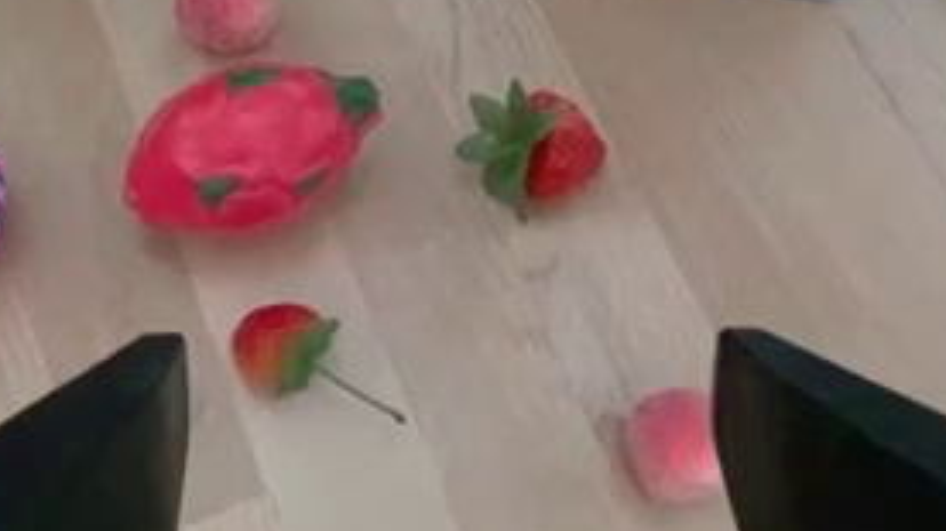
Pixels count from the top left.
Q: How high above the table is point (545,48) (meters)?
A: It's 0.000 meters up.
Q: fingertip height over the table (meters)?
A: The drop is 0.210 meters.
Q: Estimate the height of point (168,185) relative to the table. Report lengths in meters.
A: It's 0.033 meters up.
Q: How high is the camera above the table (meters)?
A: It's 0.317 meters up.
